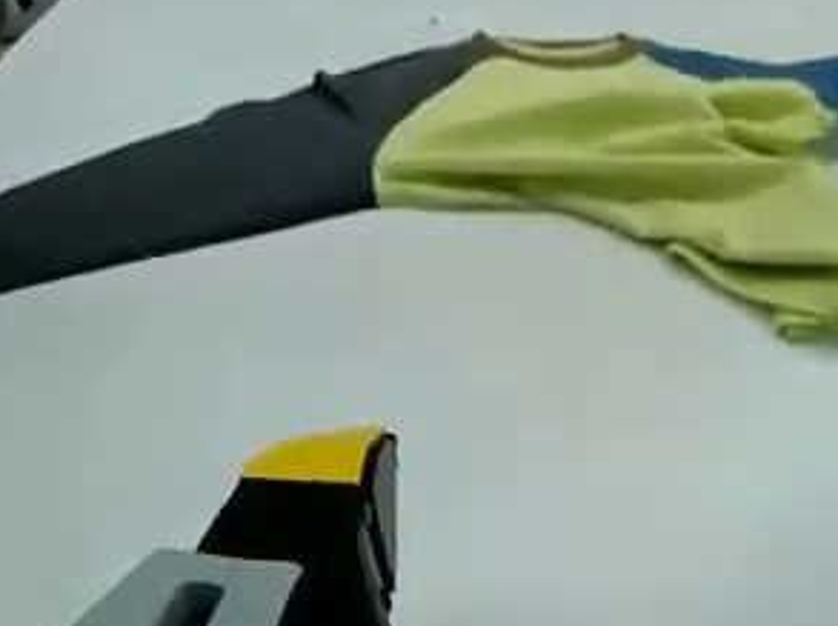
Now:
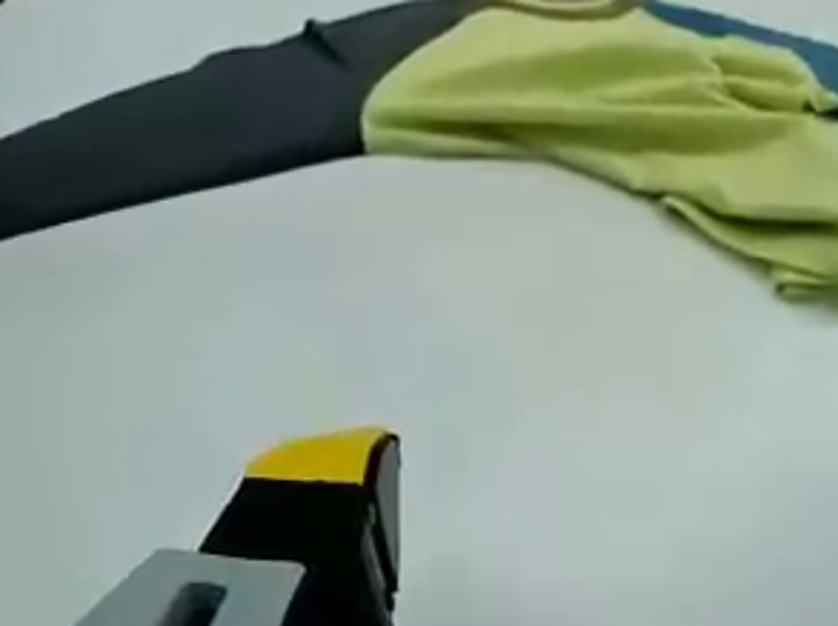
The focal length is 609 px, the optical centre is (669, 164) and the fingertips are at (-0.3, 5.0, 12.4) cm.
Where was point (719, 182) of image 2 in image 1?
[723, 228]
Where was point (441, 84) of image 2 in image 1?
[450, 136]
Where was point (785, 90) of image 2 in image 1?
[786, 132]
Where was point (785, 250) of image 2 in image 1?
[787, 293]
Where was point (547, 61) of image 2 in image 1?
[552, 111]
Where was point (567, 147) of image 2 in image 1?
[573, 197]
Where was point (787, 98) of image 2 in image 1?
[789, 141]
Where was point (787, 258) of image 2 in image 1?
[790, 301]
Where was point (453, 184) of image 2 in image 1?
[462, 236]
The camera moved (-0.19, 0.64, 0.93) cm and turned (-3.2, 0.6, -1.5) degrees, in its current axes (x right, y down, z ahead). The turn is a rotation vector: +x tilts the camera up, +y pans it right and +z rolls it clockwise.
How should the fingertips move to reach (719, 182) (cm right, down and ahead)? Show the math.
Same point in image 1: (723, 228)
Lens distortion: small
Corrected for the turn = (723, 228) rotated by (3.2, -0.6, 1.5) degrees = (715, 195)
Shift in y = 195 - 182 = 13 px
Pixels from centre = 195 - 164 = 31 px
Depth = (focal length * move down - pixels from centre * move ahead) / shift = (609 * 0.64 - 31 * 0.93) / 13 = (389.76 - 28.83) / 13 = 360.93 / 13 = 27.8 cm
Right of the camera = (x - centre x) * depth / focal length = (719 - 669) * 27.8 / 609 = 2.3 cm
Down from the camera = (y - centre y) * depth / focal length = (182 - 164) * 27.8 / 609 = 0.8 cm
From the fingertips = (right, down, depth) - fingertips = (2.3, 0.8, 27.8) - (-0.3, 5.0, 12.4) = (2.6, -4.2, 15.4) cm
If I closed now, would that point be between the fingertips? no
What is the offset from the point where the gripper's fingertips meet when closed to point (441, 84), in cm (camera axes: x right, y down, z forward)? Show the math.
Same point in image 1: (450, 136)
Lens distortion: too large to triangulate
Depth: about 30.4 cm
Right of the camera: about -12.0 cm
Down from the camera: about -4.3 cm
From the fingertips = (right, down, depth) - fingertips = (-12.0, -4.3, 30.4) - (-0.3, 5.0, 12.4) = (-11.7, -9.3, 18.0) cm
If I closed now, would that point be between the fingertips? no
